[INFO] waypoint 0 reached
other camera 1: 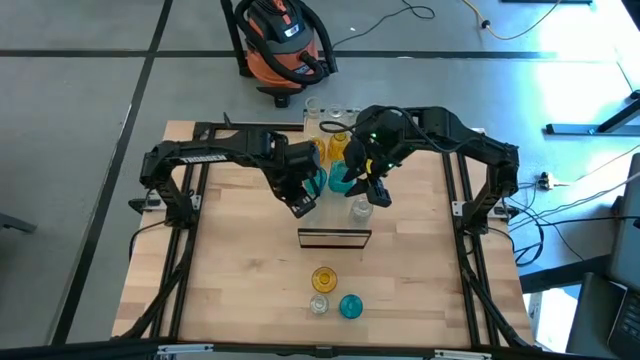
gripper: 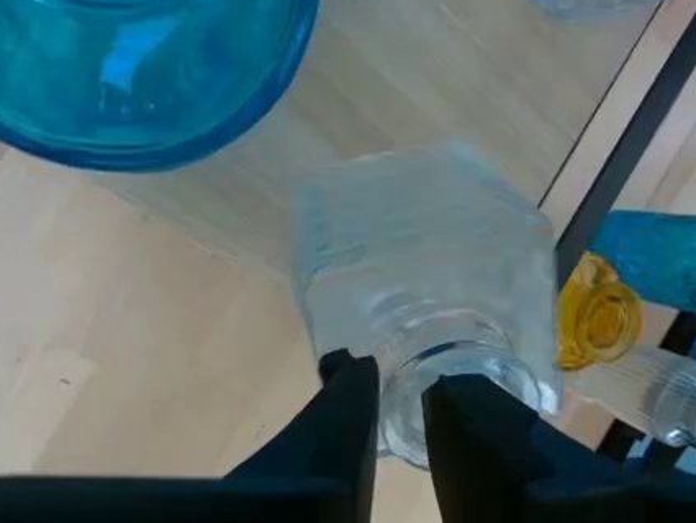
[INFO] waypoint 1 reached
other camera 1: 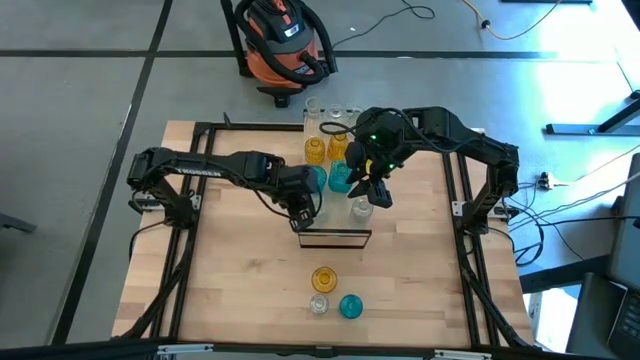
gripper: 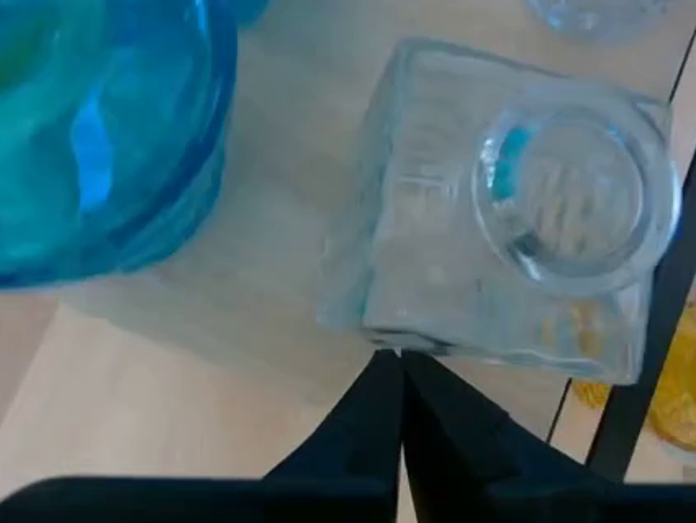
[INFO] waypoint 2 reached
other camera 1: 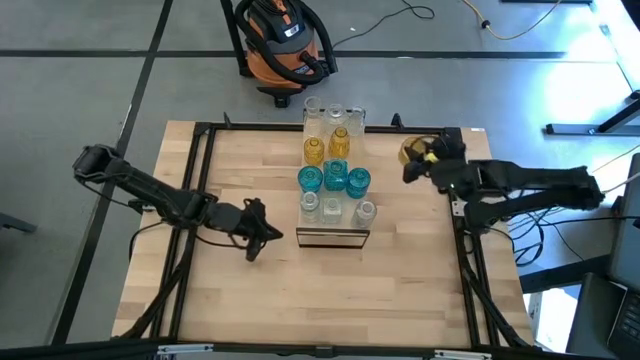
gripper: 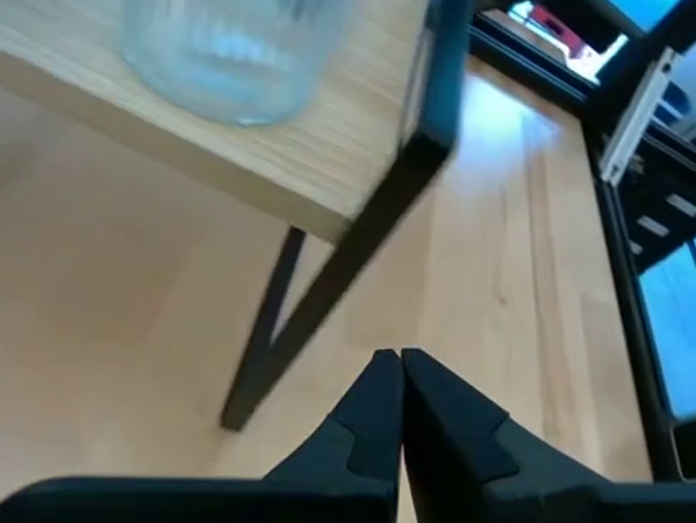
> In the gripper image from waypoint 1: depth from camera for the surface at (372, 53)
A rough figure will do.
16 cm
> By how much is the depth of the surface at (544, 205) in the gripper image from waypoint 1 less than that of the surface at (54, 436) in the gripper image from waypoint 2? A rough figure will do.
12 cm
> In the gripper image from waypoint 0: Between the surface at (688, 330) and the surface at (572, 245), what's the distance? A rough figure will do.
36 cm
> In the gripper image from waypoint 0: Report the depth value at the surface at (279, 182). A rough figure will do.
17 cm
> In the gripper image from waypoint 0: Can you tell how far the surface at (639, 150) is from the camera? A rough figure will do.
18 cm
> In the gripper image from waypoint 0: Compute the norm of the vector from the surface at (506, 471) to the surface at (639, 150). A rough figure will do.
15 cm
